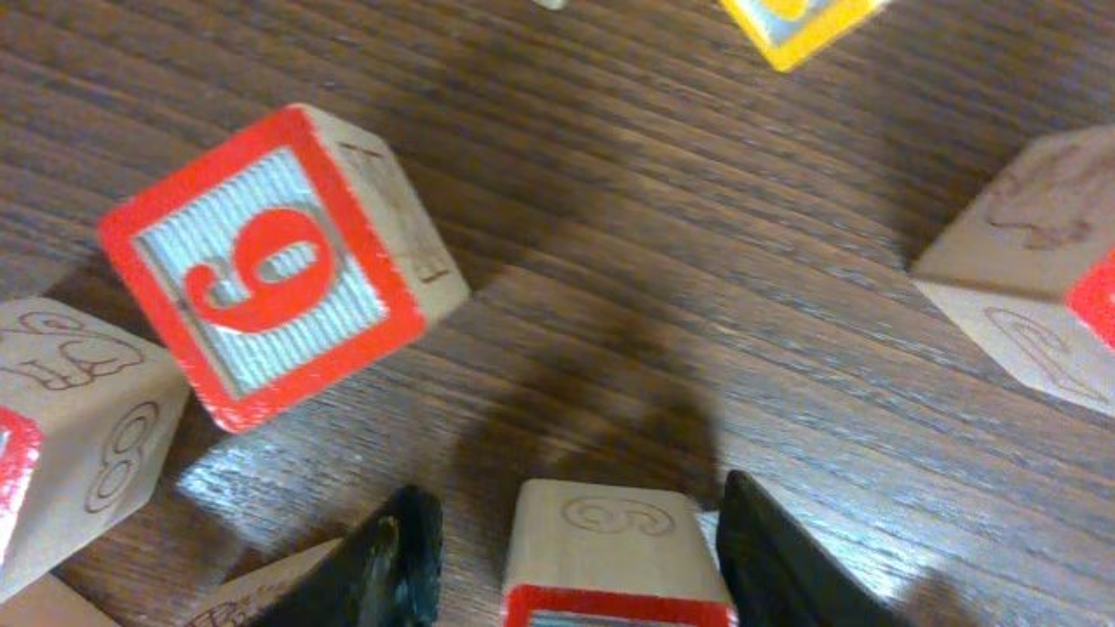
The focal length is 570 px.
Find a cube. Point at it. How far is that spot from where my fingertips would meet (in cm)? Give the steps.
Where the fingertips would meet: pixel (553, 514), depth: about 9.5 cm
Cube: pixel (281, 258), depth: about 6.5 cm
Ahead = object depth - fingertip depth = 6.5 - 9.5 = -3.0 cm
Right of the fingertips: about -3.1 cm
Down from the fingertips: about -4.0 cm
Distance = sqrt(ahead^2 + right^2 + down^2) = sqrt((-3.0)^2 + (-3.1)^2 + (-4.0)^2) = 5.9 cm
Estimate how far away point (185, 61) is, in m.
0.09
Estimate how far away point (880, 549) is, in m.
0.10
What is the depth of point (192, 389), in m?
0.10
